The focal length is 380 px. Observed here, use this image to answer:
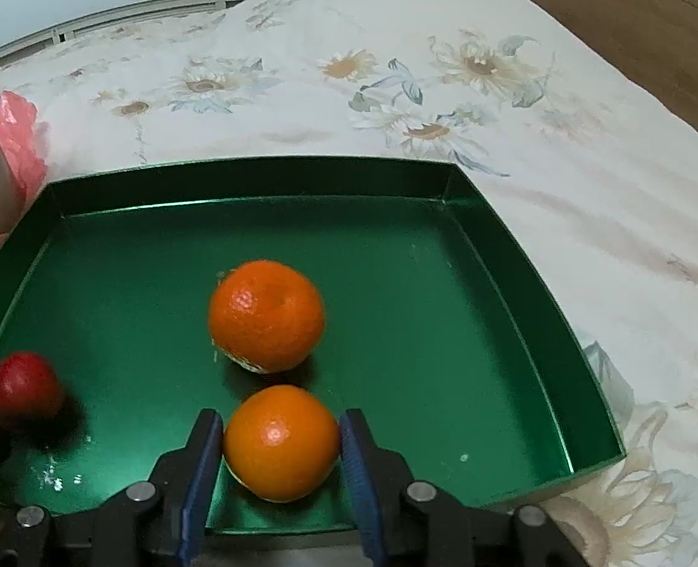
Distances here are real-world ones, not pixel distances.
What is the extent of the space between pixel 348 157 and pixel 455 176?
0.259 ft

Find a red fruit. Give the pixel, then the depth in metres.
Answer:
[28, 385], 0.106 metres

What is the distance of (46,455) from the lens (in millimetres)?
108

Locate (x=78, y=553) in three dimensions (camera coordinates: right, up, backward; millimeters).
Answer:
(-53, -55, -48)

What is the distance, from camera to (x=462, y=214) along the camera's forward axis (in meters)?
0.257

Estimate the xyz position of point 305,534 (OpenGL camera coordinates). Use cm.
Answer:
(-1.0, -7.2, -9.3)

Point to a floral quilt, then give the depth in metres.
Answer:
[478, 90], 0.421 metres

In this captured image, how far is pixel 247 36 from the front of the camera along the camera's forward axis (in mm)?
613

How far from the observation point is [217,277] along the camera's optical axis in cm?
19.4

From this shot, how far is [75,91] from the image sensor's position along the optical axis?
0.440 metres

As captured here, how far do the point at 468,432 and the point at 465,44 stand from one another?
532 millimetres

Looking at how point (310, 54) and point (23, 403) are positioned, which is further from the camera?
point (310, 54)

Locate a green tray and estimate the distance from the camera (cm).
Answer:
(118, 276), 18.6 cm

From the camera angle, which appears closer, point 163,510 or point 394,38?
point 163,510

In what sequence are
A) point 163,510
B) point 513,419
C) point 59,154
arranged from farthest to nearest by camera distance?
1. point 59,154
2. point 513,419
3. point 163,510

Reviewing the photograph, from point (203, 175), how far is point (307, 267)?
0.099 m

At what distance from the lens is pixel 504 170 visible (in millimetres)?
319

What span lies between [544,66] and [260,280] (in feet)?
1.731

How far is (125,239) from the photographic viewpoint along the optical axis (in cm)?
20.9

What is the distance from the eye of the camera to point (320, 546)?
106 millimetres
